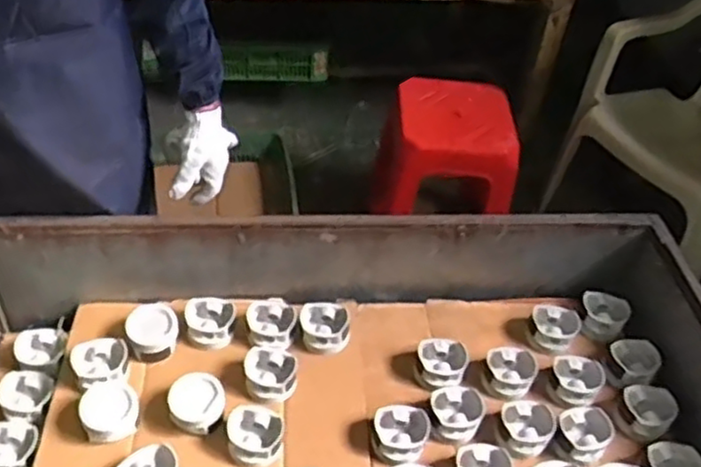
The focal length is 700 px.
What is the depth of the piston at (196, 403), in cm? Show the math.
Opposite edges: (196, 371), (196, 434)
Actual span ≈ 8.9 cm
Span in pixels = 434 - 371 = 63 px
Depth = focal length * actual span / span in pixels = 700 * 8.9 / 63 = 98.9 cm
